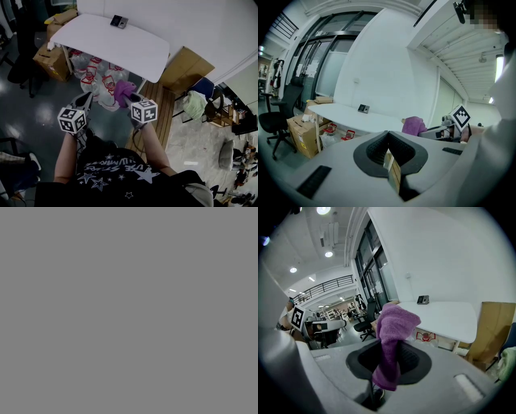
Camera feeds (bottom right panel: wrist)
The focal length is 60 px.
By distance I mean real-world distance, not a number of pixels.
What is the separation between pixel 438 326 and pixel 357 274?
524.3 centimetres

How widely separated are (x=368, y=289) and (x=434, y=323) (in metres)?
3.755

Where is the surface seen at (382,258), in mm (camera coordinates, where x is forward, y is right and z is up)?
(1804, -179, 1817)

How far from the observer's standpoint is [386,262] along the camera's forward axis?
5.799 feet

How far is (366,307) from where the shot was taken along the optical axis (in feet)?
13.618

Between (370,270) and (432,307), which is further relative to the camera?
(370,270)

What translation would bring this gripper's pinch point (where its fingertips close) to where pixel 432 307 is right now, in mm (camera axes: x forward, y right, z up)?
(478, 497, 72)

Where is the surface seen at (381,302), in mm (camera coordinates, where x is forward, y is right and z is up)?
(2941, -302, 318)

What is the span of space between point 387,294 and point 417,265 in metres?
1.609

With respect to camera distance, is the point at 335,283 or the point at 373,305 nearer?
the point at 373,305

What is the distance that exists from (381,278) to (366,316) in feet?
4.949

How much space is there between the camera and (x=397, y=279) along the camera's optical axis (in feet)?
4.073

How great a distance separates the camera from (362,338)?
1.723m

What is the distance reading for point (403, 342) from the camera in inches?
3.34

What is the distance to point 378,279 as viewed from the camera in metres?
2.397

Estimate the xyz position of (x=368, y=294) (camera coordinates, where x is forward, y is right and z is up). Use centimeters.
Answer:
(385.5, -128.5, 99.0)

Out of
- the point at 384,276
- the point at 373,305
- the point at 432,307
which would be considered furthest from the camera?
the point at 384,276

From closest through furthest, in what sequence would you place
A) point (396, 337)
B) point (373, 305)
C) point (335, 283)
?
point (396, 337), point (373, 305), point (335, 283)

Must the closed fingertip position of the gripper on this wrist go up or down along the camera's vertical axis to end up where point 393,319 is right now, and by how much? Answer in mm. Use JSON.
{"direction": "up", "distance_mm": 37}

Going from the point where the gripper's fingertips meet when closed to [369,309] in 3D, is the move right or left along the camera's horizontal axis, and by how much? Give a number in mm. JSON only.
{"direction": "left", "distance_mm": 528}

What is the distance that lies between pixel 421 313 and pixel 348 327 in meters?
3.530

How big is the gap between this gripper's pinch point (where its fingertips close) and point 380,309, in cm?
310.2

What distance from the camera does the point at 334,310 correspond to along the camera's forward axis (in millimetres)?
4014

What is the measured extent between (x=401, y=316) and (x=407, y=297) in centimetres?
122.0

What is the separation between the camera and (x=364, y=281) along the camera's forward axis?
3.414 m

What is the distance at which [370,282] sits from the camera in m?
2.903

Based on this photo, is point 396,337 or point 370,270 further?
point 370,270
